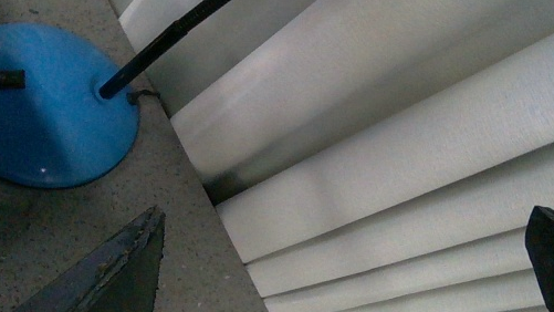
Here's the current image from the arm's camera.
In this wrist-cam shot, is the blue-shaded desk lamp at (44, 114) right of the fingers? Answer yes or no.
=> No.
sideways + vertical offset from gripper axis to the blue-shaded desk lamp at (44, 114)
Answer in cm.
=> Left 20.2 cm, down 8.8 cm.
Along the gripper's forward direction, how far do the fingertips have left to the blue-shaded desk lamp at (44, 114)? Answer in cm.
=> About 20.8 cm.
